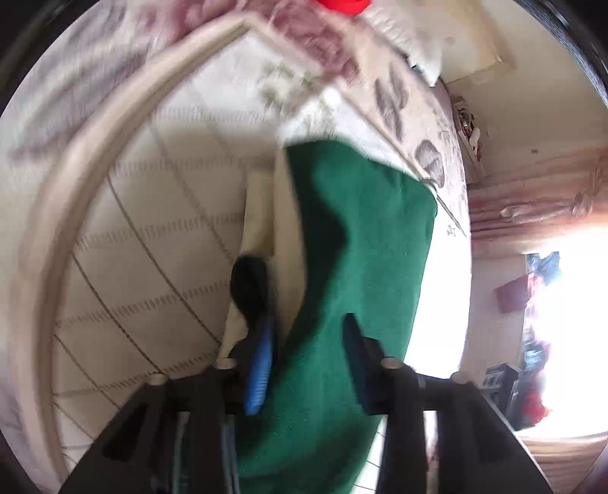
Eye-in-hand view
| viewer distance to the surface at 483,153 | 1140 mm |
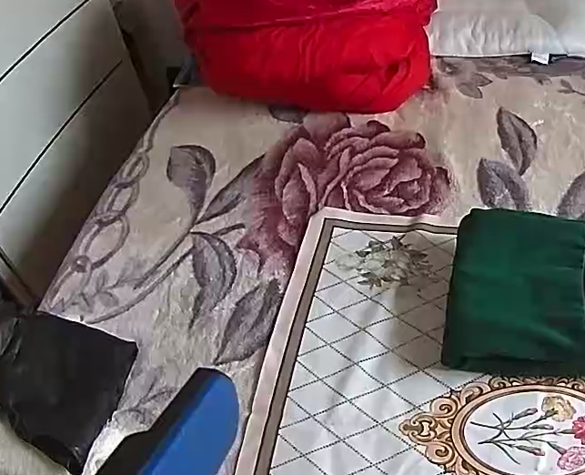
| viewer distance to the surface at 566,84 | 1134 mm |
